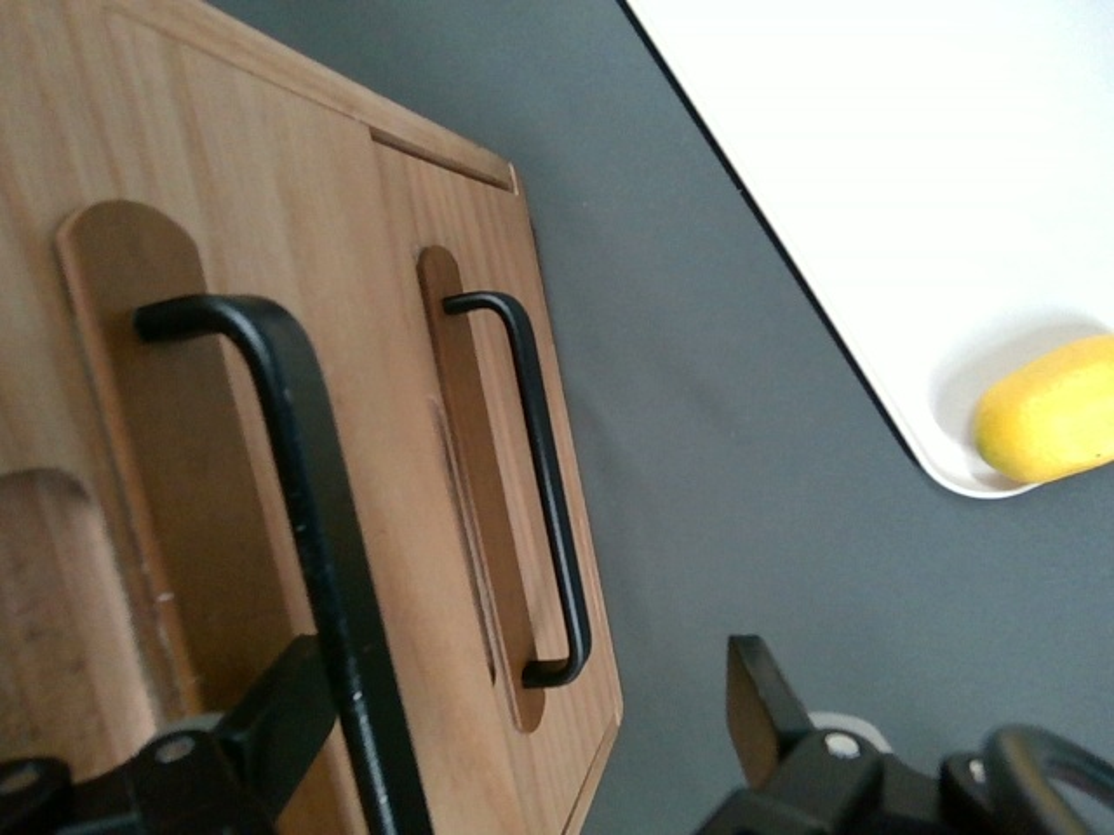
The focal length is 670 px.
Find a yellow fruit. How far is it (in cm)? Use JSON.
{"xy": [1041, 418], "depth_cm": 28.6}
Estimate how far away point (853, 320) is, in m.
0.340
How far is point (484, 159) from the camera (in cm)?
34.4
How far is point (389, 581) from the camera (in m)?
0.199
